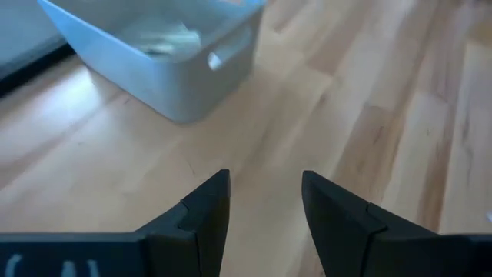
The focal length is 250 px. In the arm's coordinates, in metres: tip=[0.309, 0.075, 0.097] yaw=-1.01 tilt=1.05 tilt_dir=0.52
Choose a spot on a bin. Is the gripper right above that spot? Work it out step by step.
Bin: pixel (181, 81)
Where the gripper would land: (253, 249)
Offset right in the image ~ -0.059 m
Offset up in the image ~ 0.103 m
Image right, in the arm's axes = (cos(yaw), sin(yaw)) = (cos(-1.01), sin(-1.01)) = (0.532, -0.847)
Image up, in the arm's axes = (-sin(yaw), cos(yaw)) = (0.847, 0.532)
Move = offset right * image right + offset up * image up = -0.059 * (0.532, -0.847) + 0.103 * (0.847, 0.532) = (0.056, 0.105) m
New position = tip + move = (0.309, 0.075) + (0.056, 0.105) = (0.365, 0.180) m
Distance to move = sqrt(0.056**2 + 0.105**2) = 0.119 m
Lined up (within 0.02 m)? 0.119 >= 0.02, so no
